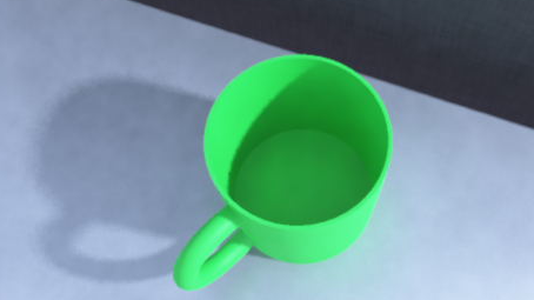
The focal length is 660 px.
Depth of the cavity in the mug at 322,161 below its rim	0.072 metres
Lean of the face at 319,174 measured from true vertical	90 deg
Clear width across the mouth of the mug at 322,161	0.071 metres
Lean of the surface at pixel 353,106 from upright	1 deg
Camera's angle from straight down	21 deg
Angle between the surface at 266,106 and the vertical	2 deg
